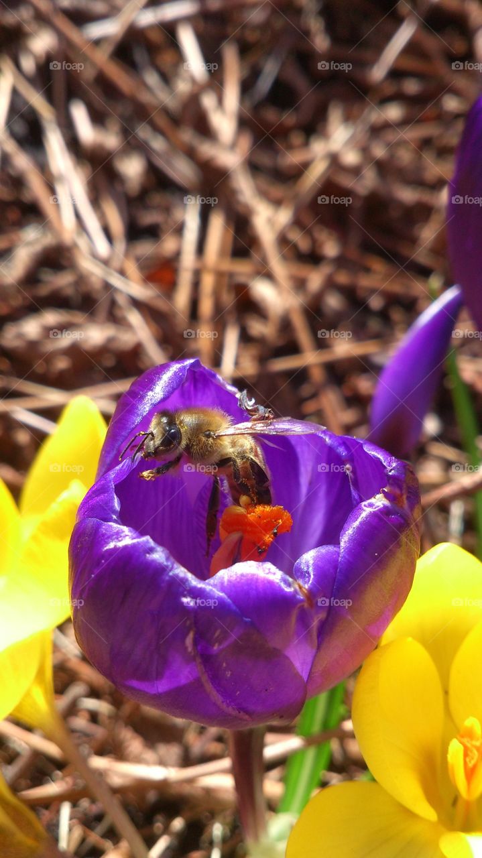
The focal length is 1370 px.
Prompt: Can the hand, opened 1 cm, get around the purple crocus bud @ (245, 601)?
Response: nope

Prompt: Find the depth of the honeybee.
Response: 10.6 cm

Prompt: Please determine how far apart the green flower stem @ (467, 434) and the honeybee @ (217, 450) are.
Response: 4.4 cm

Prompt: If I drew a straight line from the purple crocus bud @ (245, 601) to the flower stalk @ (249, 780), how long would it be?
Response: 2.1 cm

Prompt: The flower stalk @ (249, 780) or the green flower stem @ (467, 434), which one's closer?
Response: the flower stalk

